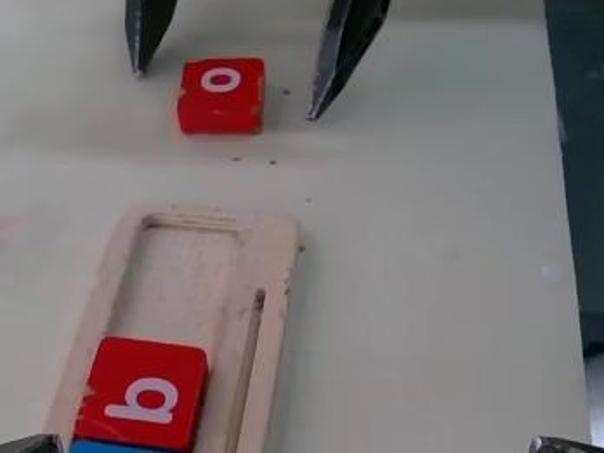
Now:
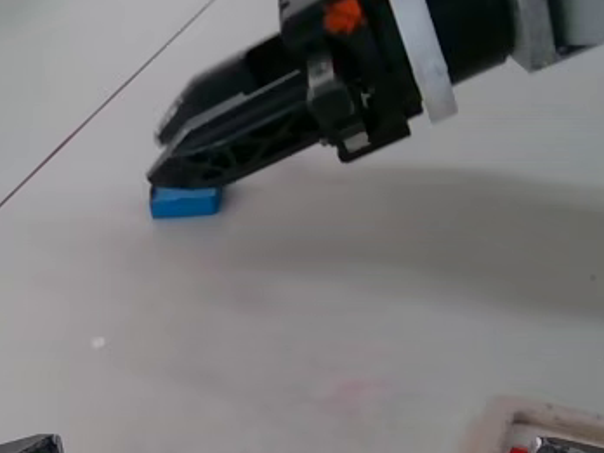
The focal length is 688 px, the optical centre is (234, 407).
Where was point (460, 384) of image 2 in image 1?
[101, 201]
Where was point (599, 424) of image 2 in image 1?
[216, 216]
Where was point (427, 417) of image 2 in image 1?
[70, 235]
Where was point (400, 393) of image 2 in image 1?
[45, 217]
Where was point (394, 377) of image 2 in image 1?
[40, 204]
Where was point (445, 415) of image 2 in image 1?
[86, 231]
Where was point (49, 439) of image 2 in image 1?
on the gripper
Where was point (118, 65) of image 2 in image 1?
out of view
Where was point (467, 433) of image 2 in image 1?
[106, 243]
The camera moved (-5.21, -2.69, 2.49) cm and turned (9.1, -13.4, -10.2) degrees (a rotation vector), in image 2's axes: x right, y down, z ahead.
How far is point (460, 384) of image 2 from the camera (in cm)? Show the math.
Same point in image 1: (101, 201)
Lens distortion: small
Corrected for the turn = (101, 201) rotated by (-9.1, 13.4, 10.2) degrees = (292, 312)
Parallax in x = 292 - 460 = -168 px
Pixels from centre = 292 - 234 = 58 px
Depth = (focal length × move right - pixels from centre × move ahead) / parallax = (688 × (-5.21) - 58 × 2.49) / (-168) = (-3584.48 - 144.42) / (-168) = -3728.9 / (-168) = 22.2 cm
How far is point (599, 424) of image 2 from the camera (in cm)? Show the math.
Same point in image 1: (216, 216)
Lens distortion: small
Corrected for the turn = (216, 216) rotated by (-9.1, 13.4, 10.2) degrees = (401, 340)
Parallax in x = 401 - 599 = -198 px
Pixels from centre = 401 - 234 = 167 px
Depth = (focal length × move right - pixels from centre × move ahead) / parallax = (688 × (-5.21) - 167 × 2.49) / (-198) = (-3584.48 - 415.83) / (-198) = -4000.31 / (-198) = 20.2 cm
